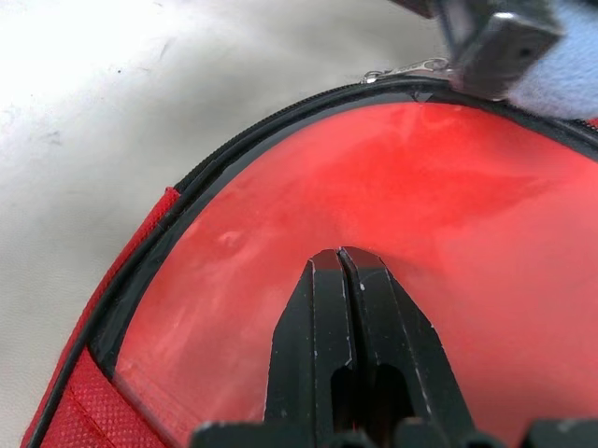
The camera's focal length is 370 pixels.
Which has the larger distance to the camera, the spot at (439, 372) or the spot at (95, 131)?
A. the spot at (95, 131)
B. the spot at (439, 372)
=> A. the spot at (95, 131)
How far is the zip near (401, 69) from me, looking through this camera?
A. 5.6 cm
B. 20.0 cm
C. 13.1 cm
D. 8.5 cm
=> C. 13.1 cm
Tell me the distance from the viewpoint to the spot at (180, 206).
A. 54.0 cm
B. 11.2 cm
C. 24.6 cm
D. 5.1 cm
=> B. 11.2 cm
